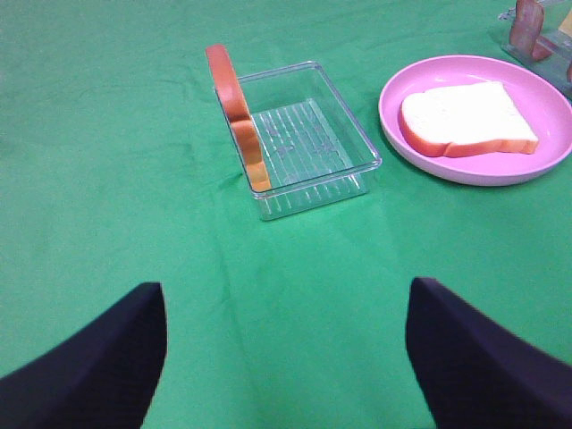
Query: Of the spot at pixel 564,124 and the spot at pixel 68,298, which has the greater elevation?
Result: The spot at pixel 564,124.
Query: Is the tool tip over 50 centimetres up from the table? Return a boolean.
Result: False.
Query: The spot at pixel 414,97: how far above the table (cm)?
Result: 2.3 centimetres.
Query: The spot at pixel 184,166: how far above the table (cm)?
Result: 0.0 centimetres.
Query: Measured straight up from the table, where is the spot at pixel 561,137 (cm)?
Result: 1.6 centimetres.
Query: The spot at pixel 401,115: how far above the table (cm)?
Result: 1.7 centimetres.
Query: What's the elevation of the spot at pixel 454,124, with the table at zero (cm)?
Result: 2.4 centimetres.
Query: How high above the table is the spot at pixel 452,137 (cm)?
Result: 2.4 centimetres.
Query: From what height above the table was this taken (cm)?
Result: 35.5 centimetres.
